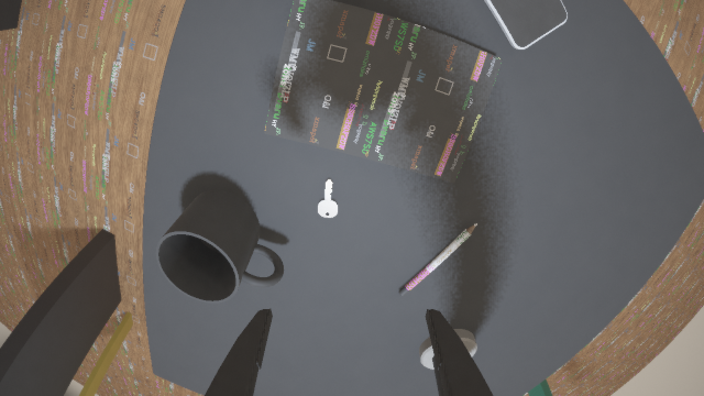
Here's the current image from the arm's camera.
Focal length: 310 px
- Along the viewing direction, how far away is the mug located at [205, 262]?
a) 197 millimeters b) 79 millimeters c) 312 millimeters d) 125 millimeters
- c)
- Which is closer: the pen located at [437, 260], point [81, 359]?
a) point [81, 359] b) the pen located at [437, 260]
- b)
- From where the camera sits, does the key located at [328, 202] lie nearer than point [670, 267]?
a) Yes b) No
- a)
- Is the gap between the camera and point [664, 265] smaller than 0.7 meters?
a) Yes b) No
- b)
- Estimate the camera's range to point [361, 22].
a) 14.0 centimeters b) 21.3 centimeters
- b)
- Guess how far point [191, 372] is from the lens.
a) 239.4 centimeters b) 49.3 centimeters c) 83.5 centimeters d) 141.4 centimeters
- b)
